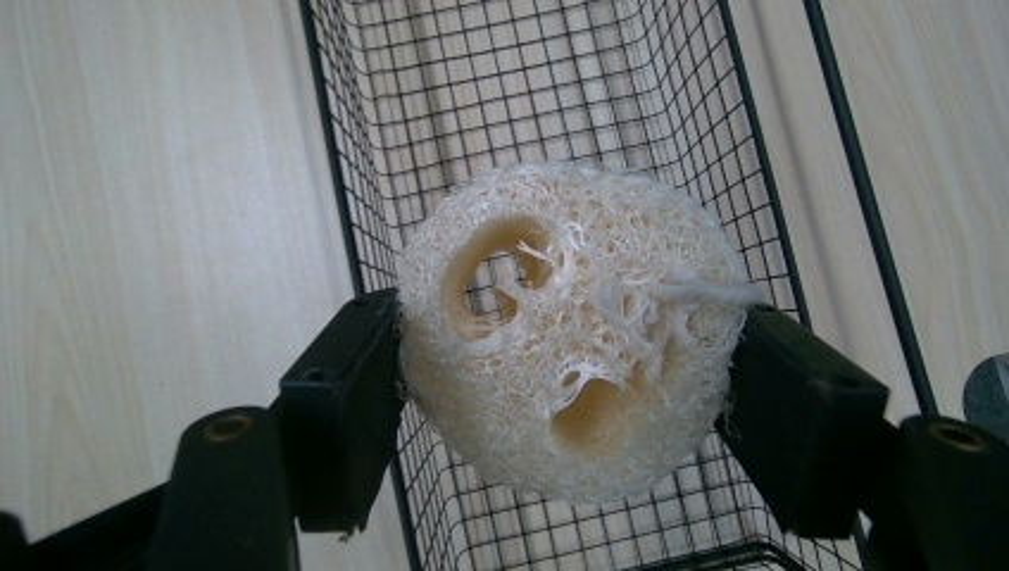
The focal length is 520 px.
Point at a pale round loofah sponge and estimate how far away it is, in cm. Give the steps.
Location: (569, 386)
Endpoints: (401, 271), (728, 382)
Size in the image = sqrt((728 - 401)^2 + (382 - 271)^2) = 345 px
True size: about 5.6 cm
Distance = focal length * true size / size in the image = 520 * 5.6 / 345 = 8.4 cm
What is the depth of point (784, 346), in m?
0.07
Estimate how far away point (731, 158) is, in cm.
25.7
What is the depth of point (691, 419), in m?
0.08
